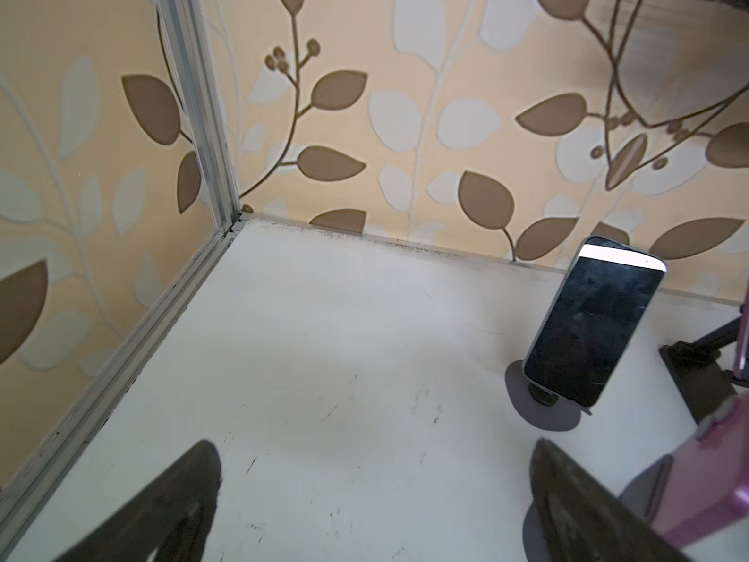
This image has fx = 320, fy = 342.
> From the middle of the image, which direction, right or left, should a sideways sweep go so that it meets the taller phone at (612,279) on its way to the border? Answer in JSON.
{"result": "right"}
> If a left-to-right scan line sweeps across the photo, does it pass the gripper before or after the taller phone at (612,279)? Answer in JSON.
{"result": "before"}
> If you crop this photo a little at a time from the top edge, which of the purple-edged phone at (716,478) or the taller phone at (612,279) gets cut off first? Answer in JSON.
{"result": "the taller phone"}
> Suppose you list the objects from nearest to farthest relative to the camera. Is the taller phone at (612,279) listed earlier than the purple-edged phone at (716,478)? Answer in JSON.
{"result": "no"}
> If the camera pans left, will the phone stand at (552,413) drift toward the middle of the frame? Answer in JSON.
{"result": "no"}
